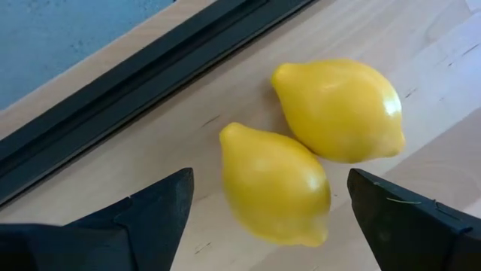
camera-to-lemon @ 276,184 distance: 3.7 inches
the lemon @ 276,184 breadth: 1.8 inches
